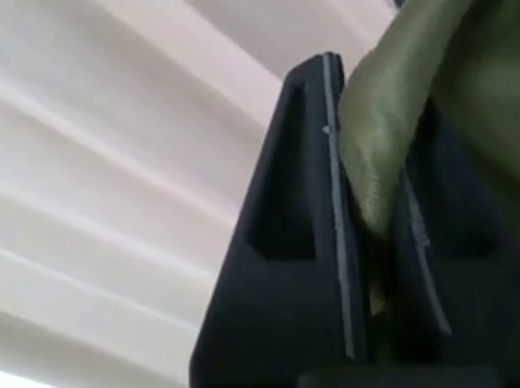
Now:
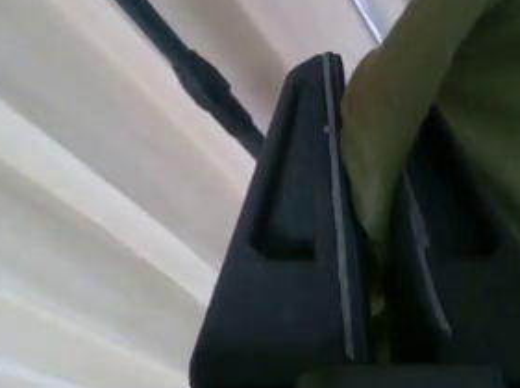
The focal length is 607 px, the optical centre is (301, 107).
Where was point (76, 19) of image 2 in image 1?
out of view
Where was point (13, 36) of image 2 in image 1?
out of view
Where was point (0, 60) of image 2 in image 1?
out of view
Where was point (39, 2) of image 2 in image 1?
out of view
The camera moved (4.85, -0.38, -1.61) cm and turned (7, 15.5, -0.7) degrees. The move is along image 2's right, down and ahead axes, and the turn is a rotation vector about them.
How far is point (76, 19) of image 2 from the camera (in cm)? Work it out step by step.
In image 1: out of view, so can't triangulate
Estimated depth ~ 70.6 cm
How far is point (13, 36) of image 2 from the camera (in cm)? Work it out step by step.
In image 1: out of view, so can't triangulate
Estimated depth ~ 69.3 cm
